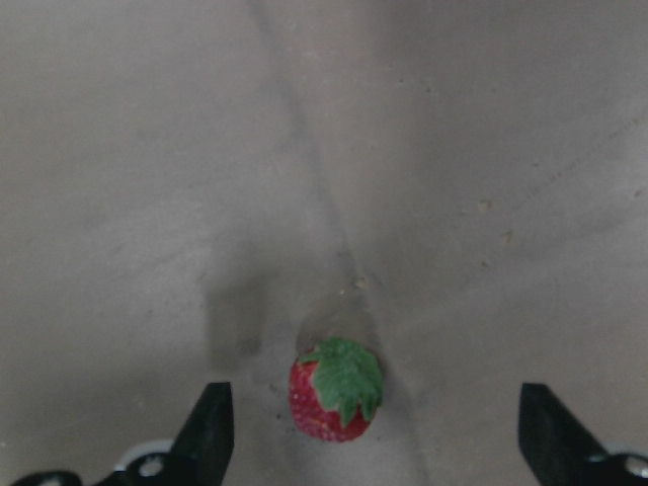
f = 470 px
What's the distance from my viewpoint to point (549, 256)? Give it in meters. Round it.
approximately 0.17 m
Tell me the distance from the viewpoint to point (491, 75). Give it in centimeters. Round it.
approximately 16 cm
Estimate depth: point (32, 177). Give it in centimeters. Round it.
approximately 15 cm
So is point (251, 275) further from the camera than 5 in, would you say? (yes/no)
yes
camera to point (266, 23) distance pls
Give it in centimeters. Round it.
approximately 15 cm
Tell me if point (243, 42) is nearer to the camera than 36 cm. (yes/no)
yes
